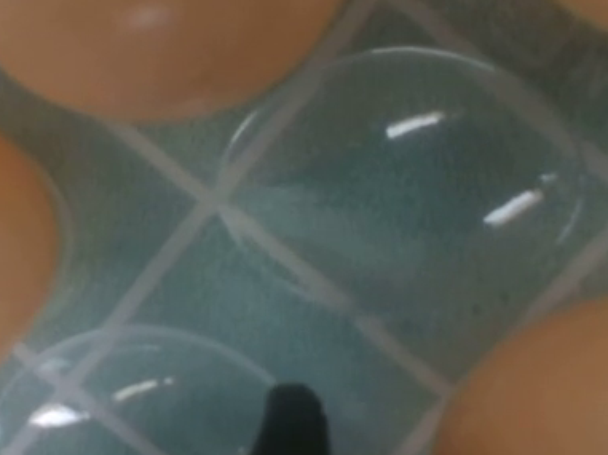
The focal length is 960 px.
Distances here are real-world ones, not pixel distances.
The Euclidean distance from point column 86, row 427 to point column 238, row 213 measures 0.04 m.
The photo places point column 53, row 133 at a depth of 0.14 m.
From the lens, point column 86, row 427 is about 0.15 m away.
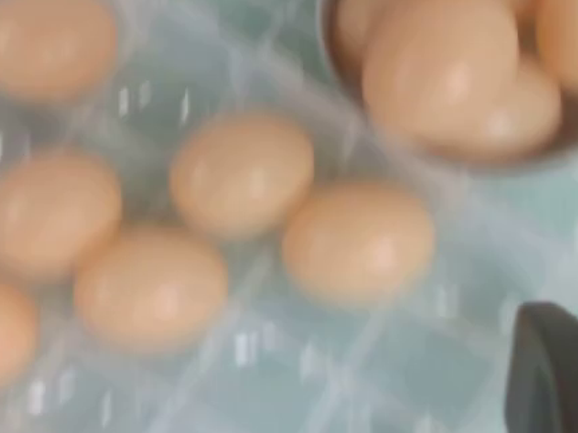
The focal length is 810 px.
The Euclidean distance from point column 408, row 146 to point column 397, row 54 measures 0.03 m.
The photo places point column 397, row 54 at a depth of 0.24 m.
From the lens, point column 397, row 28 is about 0.25 m away.
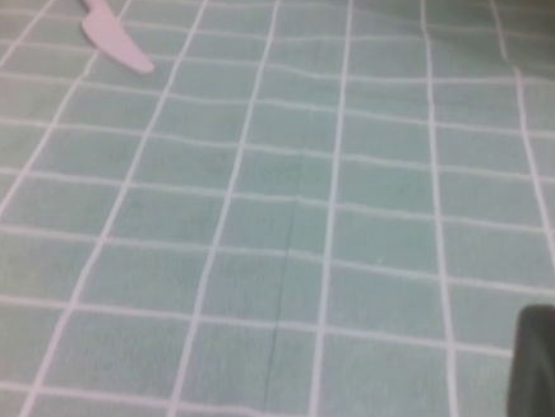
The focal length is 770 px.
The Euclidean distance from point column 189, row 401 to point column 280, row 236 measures 0.09 m.
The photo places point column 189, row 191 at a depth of 0.35 m.
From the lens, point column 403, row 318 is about 0.30 m away.
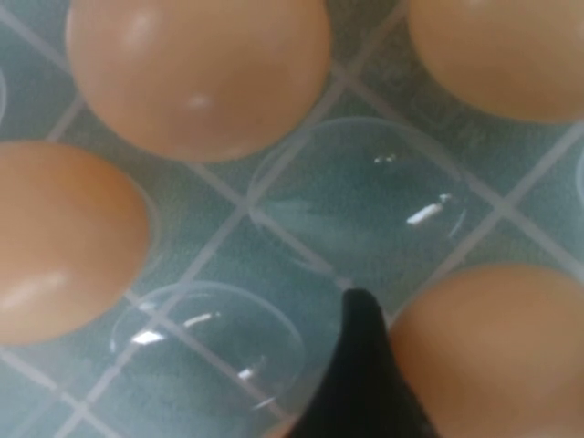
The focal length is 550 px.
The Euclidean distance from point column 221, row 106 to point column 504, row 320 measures 0.06 m.
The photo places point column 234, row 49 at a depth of 0.09 m.
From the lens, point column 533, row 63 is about 0.09 m away.
